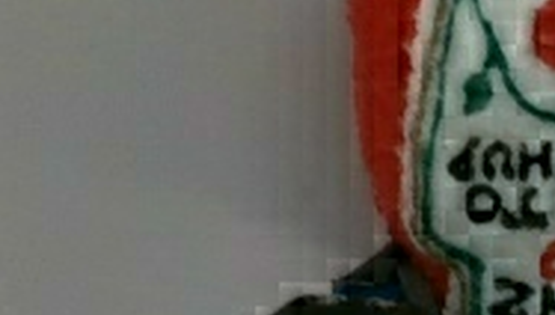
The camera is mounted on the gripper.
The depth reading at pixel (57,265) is 19.8 cm.
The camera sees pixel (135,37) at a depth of 19.0 cm.
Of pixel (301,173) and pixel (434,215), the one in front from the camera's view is pixel (434,215).
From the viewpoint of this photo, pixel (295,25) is 18.6 cm away.
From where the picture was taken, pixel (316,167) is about 19.0 cm away.
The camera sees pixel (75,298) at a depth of 19.9 cm.
